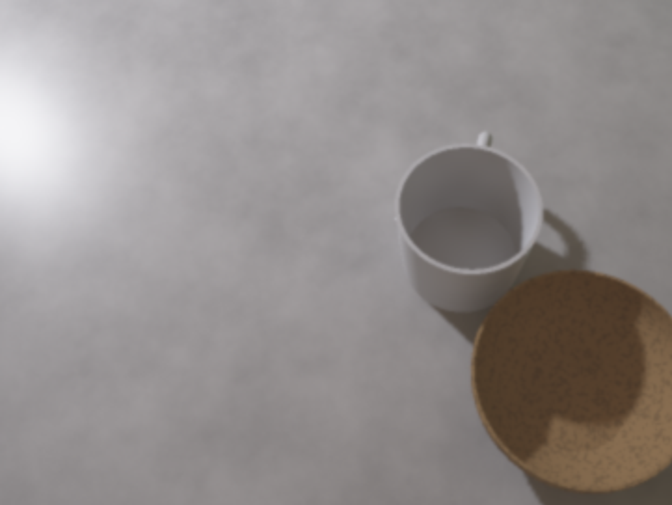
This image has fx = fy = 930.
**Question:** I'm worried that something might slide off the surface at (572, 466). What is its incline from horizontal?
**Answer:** 35 deg

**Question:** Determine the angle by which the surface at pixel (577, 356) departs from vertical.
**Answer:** 90 deg

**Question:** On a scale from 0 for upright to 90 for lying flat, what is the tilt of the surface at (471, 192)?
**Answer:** 5 deg

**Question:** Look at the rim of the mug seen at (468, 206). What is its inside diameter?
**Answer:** 92 mm

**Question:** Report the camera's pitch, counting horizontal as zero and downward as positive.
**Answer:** 64 deg

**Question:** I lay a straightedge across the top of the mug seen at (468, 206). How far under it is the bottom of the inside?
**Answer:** 74 mm

